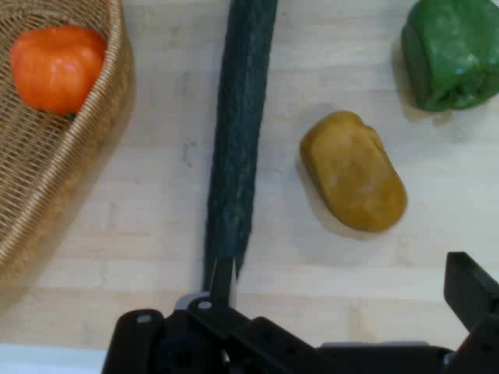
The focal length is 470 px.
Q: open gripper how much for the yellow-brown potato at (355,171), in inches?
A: About 2.1 inches.
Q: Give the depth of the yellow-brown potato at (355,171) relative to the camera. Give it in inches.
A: Roughly 13.0 inches.
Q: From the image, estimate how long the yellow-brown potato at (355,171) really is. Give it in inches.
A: close to 3.6 inches
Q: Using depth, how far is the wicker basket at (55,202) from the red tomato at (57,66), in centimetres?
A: Approximately 10.3 centimetres.
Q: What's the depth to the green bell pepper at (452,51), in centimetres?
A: Somewhere near 32.6 centimetres.
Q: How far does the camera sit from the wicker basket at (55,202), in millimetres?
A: The camera is 362 millimetres from the wicker basket at (55,202).
